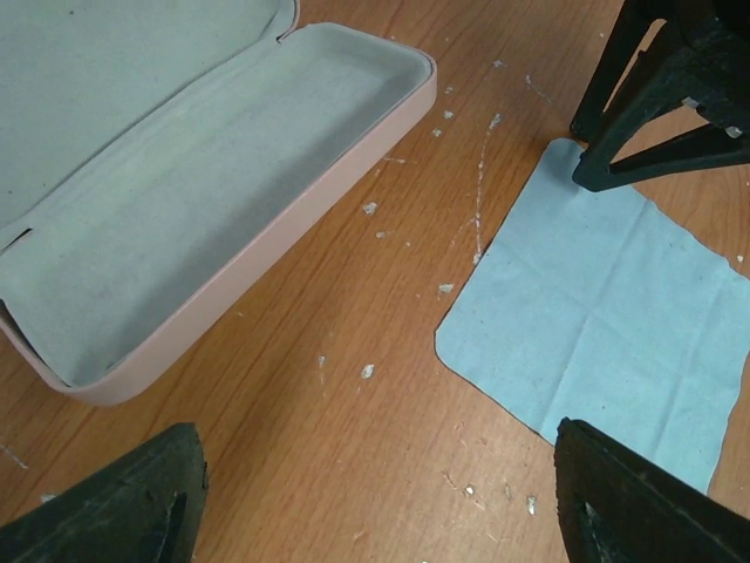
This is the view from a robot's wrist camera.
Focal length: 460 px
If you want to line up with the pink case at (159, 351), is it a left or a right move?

left

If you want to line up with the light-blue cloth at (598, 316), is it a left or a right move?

right

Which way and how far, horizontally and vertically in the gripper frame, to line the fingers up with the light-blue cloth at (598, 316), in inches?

4.0 in right, 1.2 in down

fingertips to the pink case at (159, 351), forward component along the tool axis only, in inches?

1.2 in

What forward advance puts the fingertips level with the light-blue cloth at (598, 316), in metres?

0.113 m

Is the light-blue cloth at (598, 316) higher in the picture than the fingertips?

yes

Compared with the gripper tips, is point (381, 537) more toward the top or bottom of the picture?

bottom

